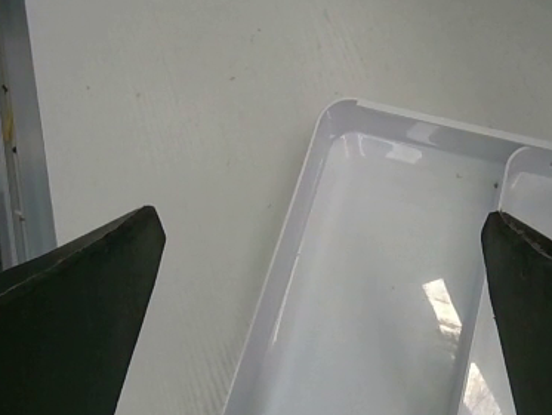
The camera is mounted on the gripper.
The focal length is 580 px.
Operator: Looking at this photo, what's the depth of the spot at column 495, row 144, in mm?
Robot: 310 mm
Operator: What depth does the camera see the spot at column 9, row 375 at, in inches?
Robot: 3.6 in
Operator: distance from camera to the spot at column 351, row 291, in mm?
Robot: 331 mm
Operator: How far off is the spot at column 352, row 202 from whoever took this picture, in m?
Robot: 0.346 m
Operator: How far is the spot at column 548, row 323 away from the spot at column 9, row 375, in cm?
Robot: 8.8 cm
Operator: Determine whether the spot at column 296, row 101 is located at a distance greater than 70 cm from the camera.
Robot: no
